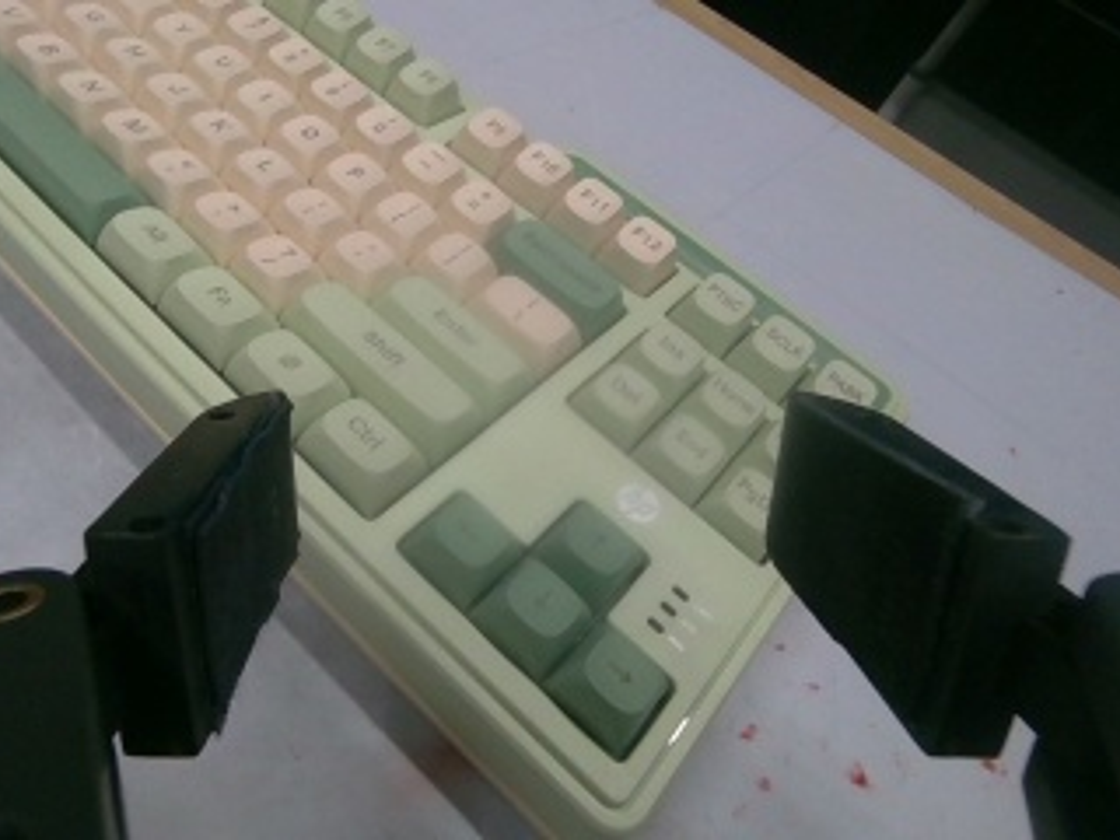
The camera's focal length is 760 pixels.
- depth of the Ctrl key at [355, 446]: 15.3 centimetres
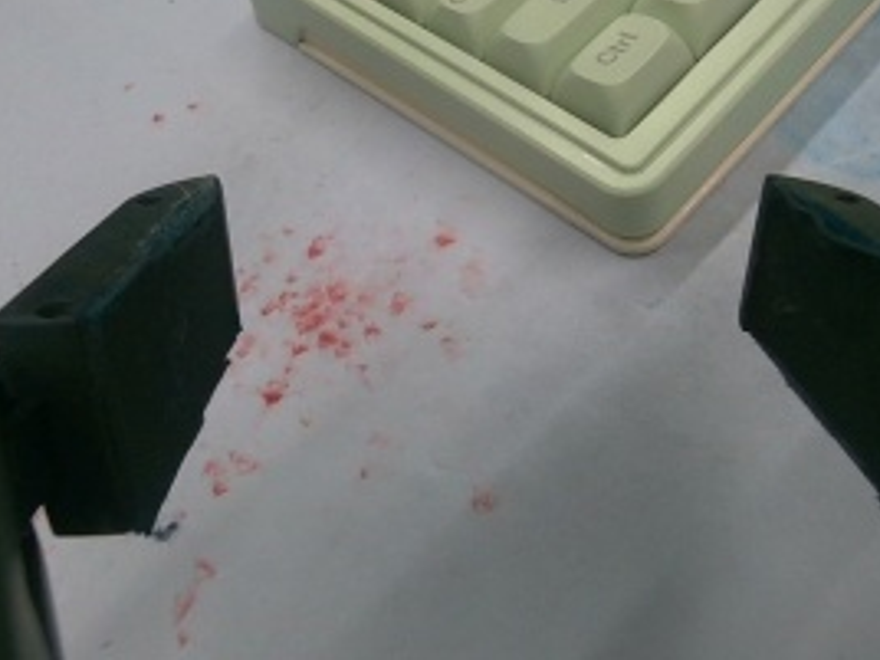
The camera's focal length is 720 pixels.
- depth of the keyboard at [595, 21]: 14.1 centimetres
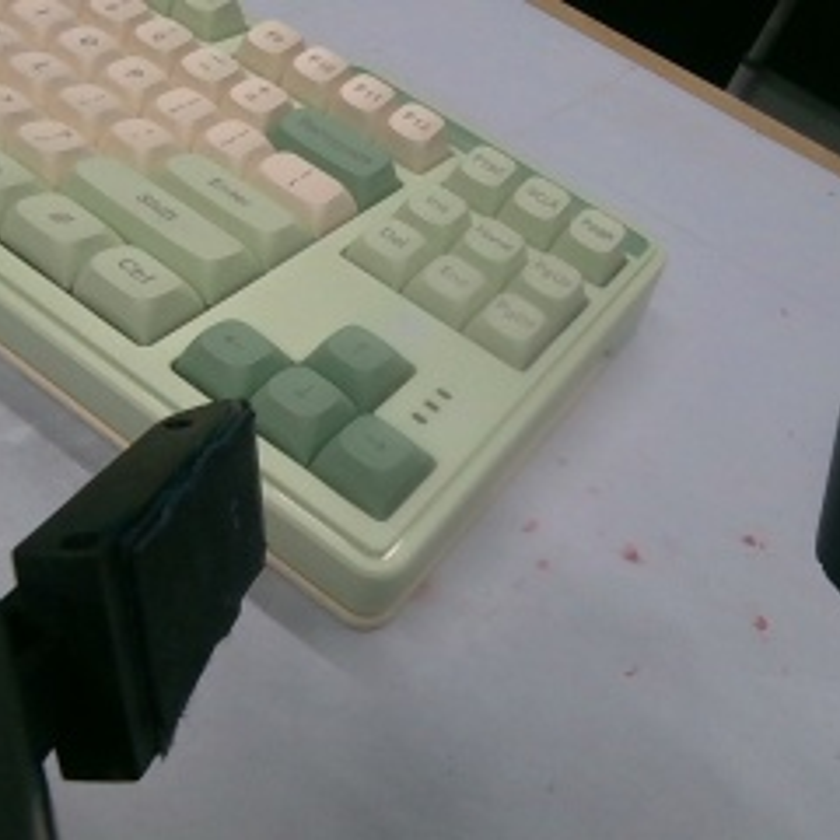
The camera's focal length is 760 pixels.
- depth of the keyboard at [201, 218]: 18.3 centimetres
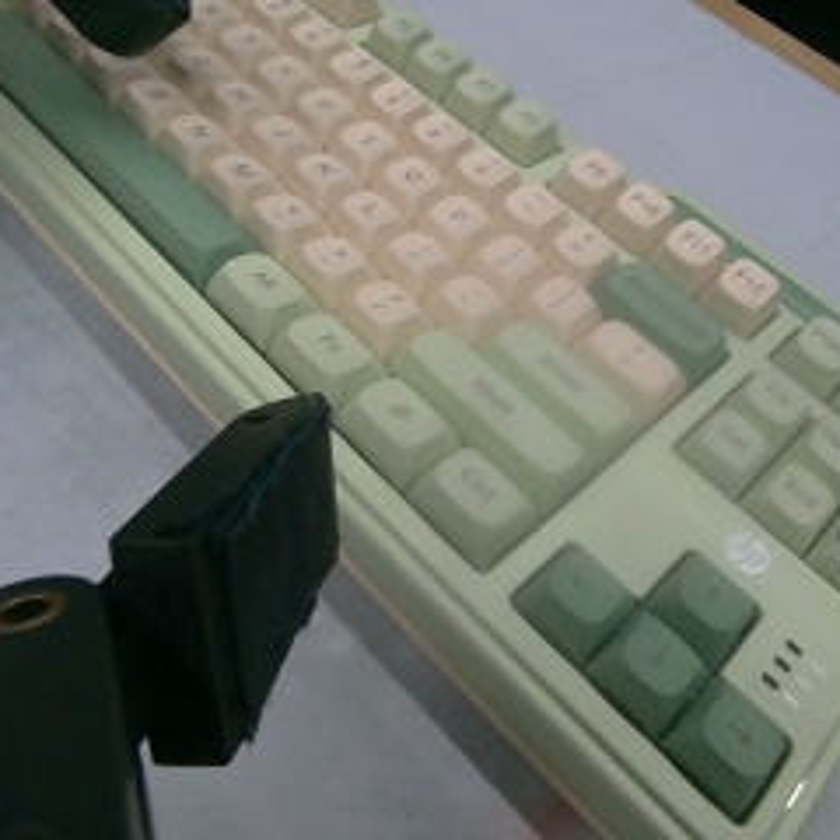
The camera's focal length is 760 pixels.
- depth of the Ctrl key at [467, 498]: 15.3 centimetres
